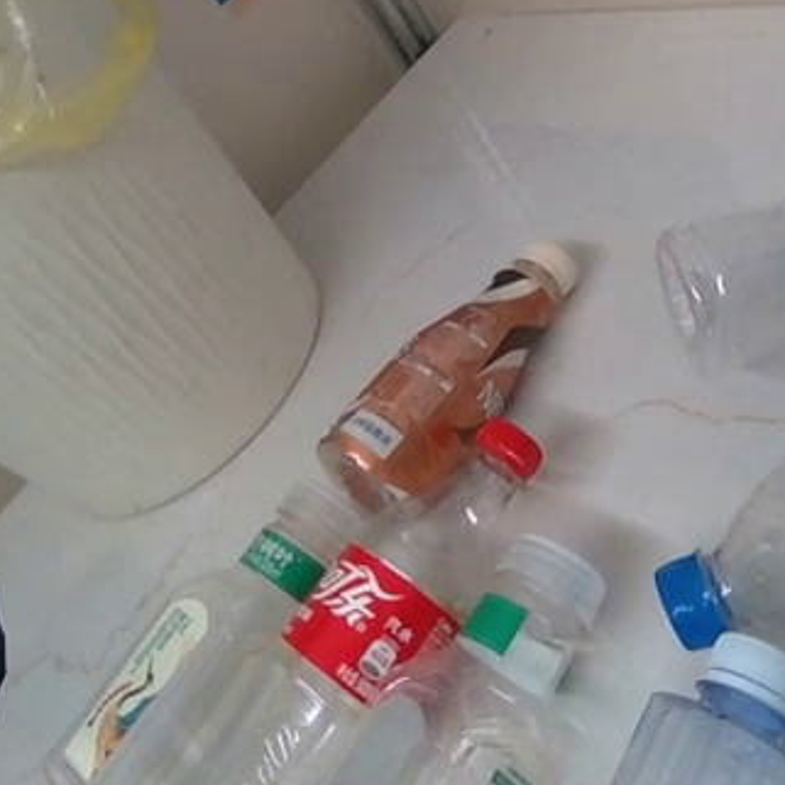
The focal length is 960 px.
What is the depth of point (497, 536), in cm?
41.4
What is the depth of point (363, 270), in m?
0.64
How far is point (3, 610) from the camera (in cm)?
58.1
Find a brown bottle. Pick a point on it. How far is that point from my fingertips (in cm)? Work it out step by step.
Where the fingertips would meet: at (466, 622), depth ≈ 9.4 cm
Brown bottle: at (399, 438), depth ≈ 42.5 cm
Ahead = object depth - fingertip depth = 42.5 - 9.4 = 33.1 cm
Right of the fingertips ≈ -2.5 cm
Down from the fingertips ≈ 3.7 cm
Distance = √(ahead² + right² + down²) = √(33.1² + (-2.5)² + 3.7²) = 33.4 cm
